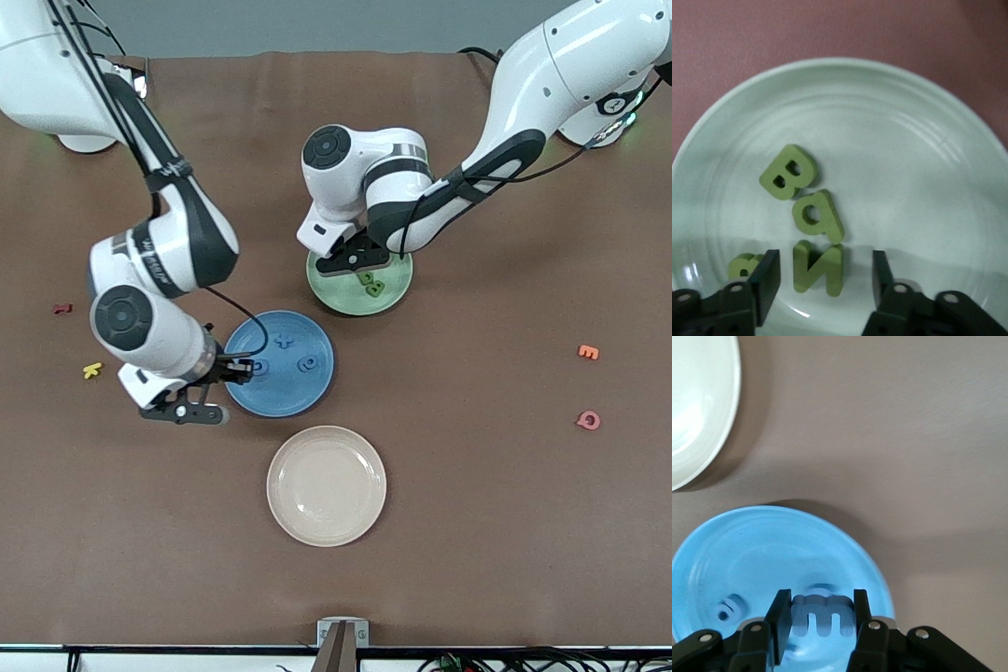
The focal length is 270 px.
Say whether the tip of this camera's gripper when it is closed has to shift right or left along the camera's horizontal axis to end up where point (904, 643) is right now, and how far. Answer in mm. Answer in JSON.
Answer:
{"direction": "right", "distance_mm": 38}

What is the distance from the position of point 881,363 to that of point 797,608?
0.181 metres

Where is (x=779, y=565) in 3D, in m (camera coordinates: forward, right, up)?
(0.242, -0.054, -0.056)

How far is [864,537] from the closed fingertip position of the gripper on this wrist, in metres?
0.083

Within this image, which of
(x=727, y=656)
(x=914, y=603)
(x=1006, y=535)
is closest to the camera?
(x=727, y=656)

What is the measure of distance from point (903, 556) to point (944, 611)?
0.063 meters

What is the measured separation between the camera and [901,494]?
0.728 ft

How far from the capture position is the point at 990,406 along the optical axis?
201 millimetres

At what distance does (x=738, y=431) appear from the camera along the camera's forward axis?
22.7 centimetres

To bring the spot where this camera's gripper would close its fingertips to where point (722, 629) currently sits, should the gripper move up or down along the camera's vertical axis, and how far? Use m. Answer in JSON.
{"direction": "down", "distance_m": 0.061}

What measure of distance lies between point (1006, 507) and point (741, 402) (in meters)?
0.230

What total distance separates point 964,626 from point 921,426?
0.178m

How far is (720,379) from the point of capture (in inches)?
8.26

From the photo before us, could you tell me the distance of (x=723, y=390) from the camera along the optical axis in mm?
209

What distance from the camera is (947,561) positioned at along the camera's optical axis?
0.751 ft

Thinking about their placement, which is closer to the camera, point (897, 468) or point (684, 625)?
point (897, 468)

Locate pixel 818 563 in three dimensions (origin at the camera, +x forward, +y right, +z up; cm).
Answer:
(23.8, -1.9, -5.3)

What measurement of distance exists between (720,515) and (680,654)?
0.130 metres

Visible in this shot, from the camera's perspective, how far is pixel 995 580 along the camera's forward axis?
228 millimetres

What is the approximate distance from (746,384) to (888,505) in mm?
152

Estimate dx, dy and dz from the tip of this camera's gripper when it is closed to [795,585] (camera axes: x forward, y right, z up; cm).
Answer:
(8.1, -3.0, -1.3)

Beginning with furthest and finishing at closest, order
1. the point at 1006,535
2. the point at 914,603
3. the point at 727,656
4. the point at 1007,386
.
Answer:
the point at 914,603 > the point at 1006,535 > the point at 1007,386 > the point at 727,656

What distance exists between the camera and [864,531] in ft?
0.760

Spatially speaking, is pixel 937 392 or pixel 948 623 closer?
pixel 937 392

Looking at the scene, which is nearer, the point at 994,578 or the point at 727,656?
the point at 727,656

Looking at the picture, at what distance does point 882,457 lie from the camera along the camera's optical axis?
0.217 m

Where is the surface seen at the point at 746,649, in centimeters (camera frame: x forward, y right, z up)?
(9.8, -3.4, -5.4)
